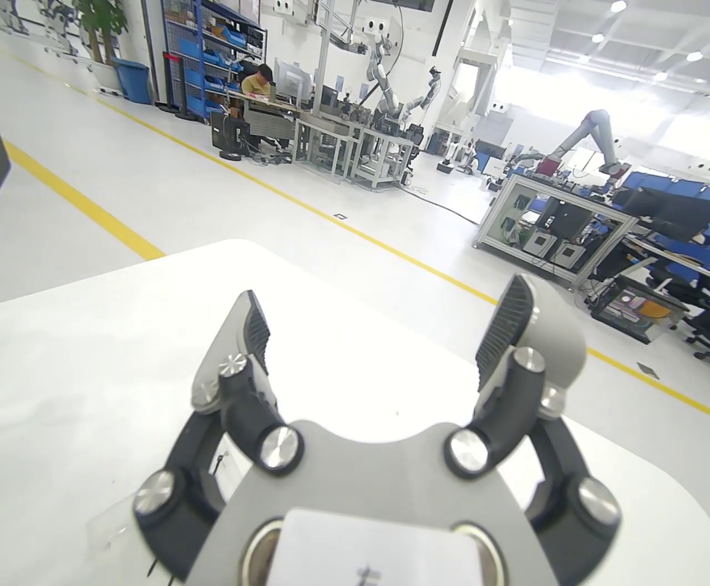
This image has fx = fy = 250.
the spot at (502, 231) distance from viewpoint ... 2.97 metres
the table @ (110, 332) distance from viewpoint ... 0.34 metres
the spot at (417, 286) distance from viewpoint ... 2.06 metres
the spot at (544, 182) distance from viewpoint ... 2.69 metres
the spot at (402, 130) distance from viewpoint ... 3.90 metres
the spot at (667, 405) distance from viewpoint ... 1.68 metres
